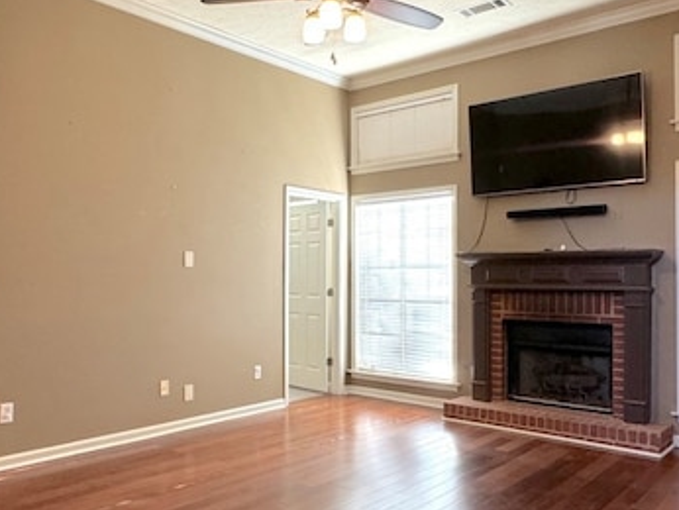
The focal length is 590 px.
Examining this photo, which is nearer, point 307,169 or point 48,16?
point 48,16

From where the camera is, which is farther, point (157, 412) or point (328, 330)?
point (328, 330)

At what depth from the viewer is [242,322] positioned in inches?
213

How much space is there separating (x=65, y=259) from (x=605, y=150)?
422cm

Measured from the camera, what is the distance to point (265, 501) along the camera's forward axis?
336cm

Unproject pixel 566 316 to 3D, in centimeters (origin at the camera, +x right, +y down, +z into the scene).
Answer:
(187, 52, 499)

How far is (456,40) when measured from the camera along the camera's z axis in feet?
18.0

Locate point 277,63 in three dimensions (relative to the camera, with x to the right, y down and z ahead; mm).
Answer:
(-615, -1865, 5826)

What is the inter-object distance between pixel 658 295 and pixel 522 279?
1027mm

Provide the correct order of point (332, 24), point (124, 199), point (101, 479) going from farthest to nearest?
point (124, 199) > point (101, 479) > point (332, 24)

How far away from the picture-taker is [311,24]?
9.87 feet

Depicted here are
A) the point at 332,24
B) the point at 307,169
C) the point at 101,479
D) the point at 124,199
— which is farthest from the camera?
the point at 307,169

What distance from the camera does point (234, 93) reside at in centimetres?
541

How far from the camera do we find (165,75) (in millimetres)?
4843

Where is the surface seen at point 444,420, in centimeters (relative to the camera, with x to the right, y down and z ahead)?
(93, 149, 535)

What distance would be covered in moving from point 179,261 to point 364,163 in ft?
8.22

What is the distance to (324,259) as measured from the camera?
665 cm

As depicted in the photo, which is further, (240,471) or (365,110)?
(365,110)

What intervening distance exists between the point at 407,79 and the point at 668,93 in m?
2.47

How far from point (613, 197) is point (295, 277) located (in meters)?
3.53

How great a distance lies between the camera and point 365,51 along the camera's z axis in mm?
5724

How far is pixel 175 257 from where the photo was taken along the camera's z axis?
4.87m

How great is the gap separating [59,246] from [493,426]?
3745 mm
